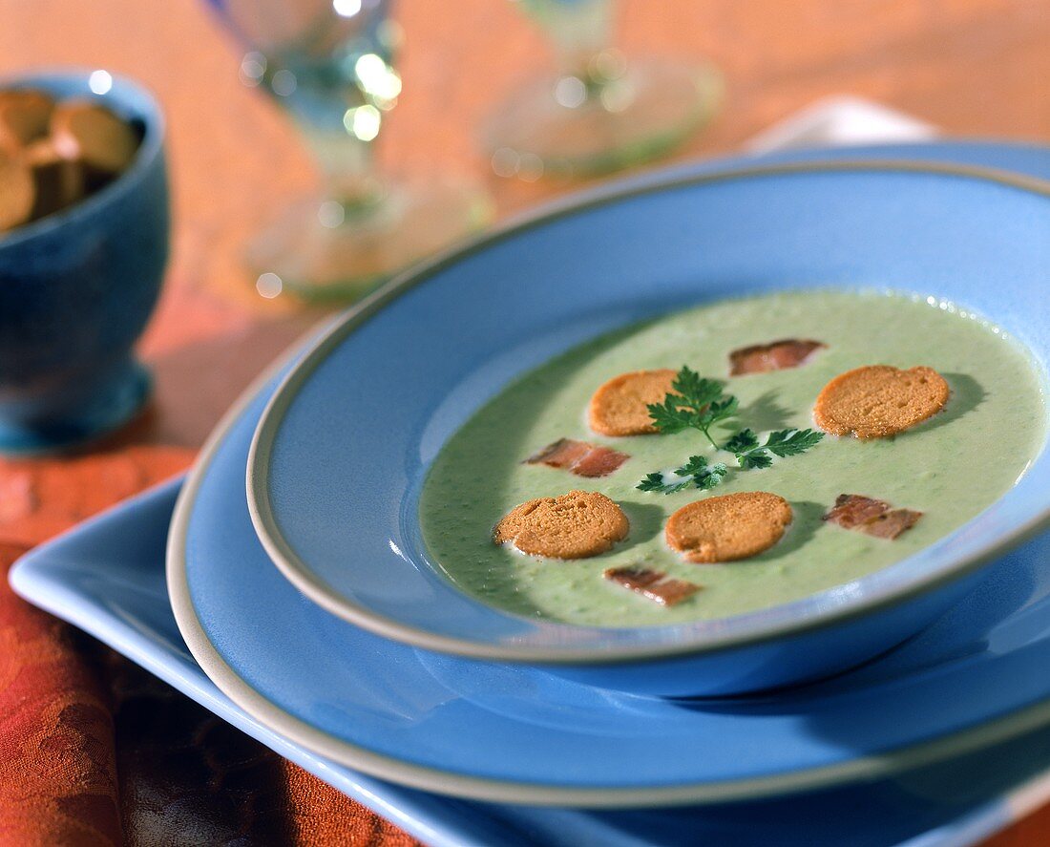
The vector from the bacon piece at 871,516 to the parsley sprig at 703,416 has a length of 71mm.
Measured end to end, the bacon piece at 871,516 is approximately 20mm.
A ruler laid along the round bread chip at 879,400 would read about 35mm.
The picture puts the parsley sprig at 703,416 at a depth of 551mm.
